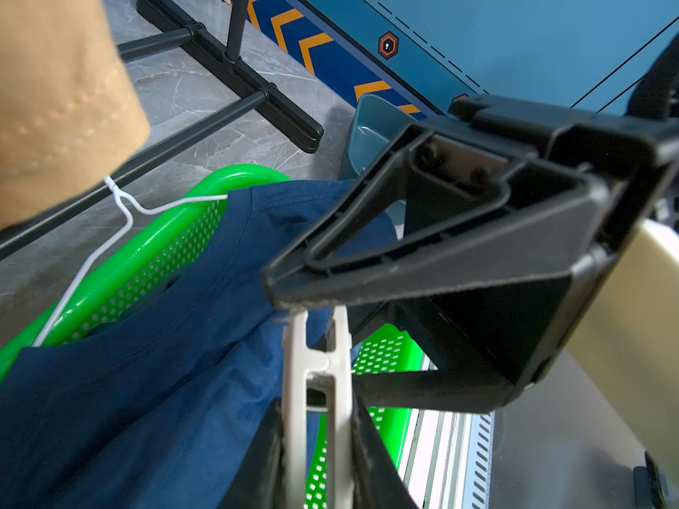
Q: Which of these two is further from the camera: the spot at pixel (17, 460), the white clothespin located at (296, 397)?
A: That would be the spot at pixel (17, 460).
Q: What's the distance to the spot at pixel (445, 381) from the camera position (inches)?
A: I'd say 4.3 inches.
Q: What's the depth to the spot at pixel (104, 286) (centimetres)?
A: Maybe 19.2 centimetres.
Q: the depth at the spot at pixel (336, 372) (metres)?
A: Roughly 0.085 metres.
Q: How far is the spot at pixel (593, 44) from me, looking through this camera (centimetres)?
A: About 50.0 centimetres.
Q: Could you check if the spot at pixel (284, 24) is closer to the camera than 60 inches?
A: yep
